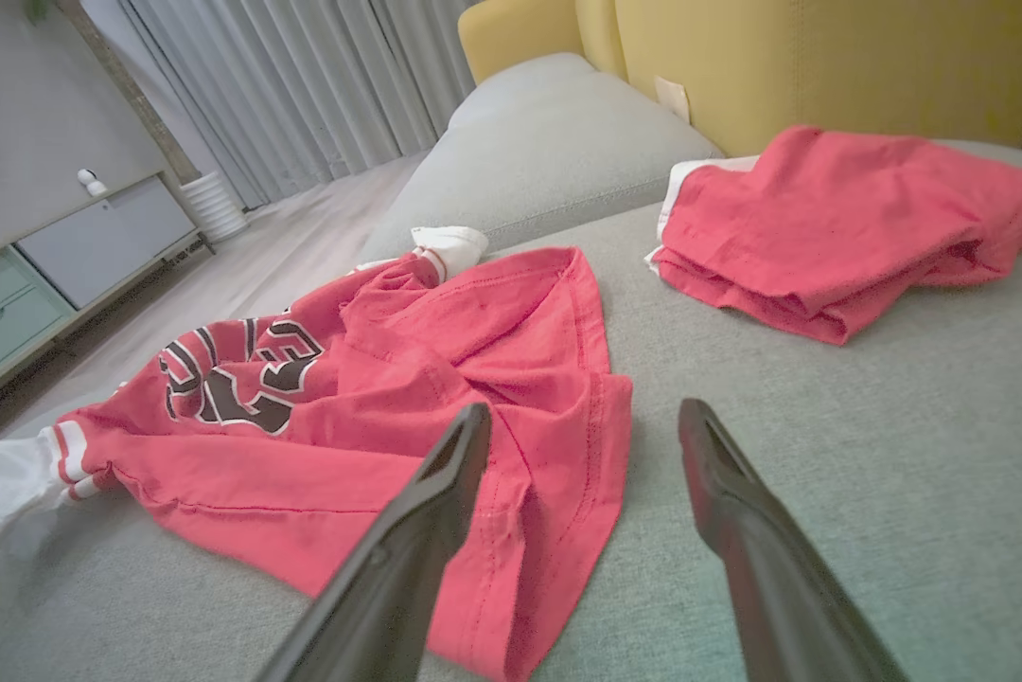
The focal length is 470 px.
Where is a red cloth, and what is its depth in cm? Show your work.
Pixel: (861, 216)
Edge pixels: (680, 187), (1004, 276)
Span in pixels = sqrt((1004 - 680)^2 + (276 - 187)^2) = 336 px
Actual span ≈ 16.9 cm
Depth = focal length * actual span / span in pixels = 470 * 16.9 / 336 = 23.6 cm
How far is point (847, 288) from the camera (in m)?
0.204
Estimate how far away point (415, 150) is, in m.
3.465
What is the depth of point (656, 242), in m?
0.337
